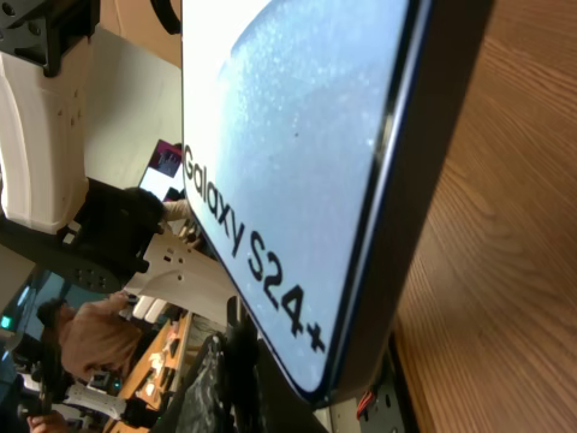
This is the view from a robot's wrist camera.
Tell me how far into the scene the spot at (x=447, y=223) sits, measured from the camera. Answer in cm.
57.5 cm or so.

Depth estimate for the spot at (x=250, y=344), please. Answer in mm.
The depth is 87 mm.

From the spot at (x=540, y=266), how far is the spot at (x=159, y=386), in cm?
I'd say 157.7 cm.

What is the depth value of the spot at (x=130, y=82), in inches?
That's 146.4 in.

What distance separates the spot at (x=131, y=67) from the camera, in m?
The depth is 3.689 m.

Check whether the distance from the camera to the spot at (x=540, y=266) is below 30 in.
yes

